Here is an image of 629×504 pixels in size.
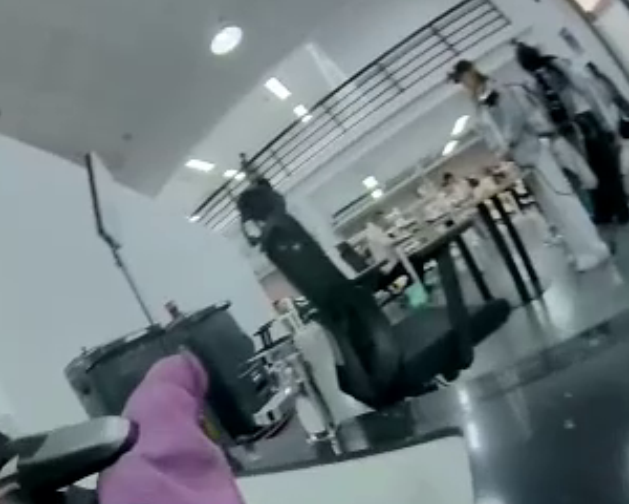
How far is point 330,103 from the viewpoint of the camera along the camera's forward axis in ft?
21.019

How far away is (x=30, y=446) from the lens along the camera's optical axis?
10.9 centimetres

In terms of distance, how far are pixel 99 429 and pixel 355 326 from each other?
959 mm

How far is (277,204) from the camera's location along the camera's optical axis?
100.8 cm

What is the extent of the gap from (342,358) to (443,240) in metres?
0.482

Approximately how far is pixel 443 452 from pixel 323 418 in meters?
0.195

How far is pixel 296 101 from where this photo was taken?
6420 mm

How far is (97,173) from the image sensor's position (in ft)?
3.983

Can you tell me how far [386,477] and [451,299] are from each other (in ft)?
2.303

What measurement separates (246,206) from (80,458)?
1035 mm

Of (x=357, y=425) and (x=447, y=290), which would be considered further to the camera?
(x=447, y=290)

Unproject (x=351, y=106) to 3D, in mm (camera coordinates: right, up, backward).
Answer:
(768, 2684, -6248)

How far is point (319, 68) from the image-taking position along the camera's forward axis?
244.01 inches

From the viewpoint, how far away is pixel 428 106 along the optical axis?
5780 mm

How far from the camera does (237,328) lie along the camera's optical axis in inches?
91.21

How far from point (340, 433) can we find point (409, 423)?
0.120 meters

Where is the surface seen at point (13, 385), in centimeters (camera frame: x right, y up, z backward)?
(-96.9, -38.7, -65.6)

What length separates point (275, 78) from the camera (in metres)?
6.020

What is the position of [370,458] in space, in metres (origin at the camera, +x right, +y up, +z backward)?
(0.095, -0.270, -0.391)
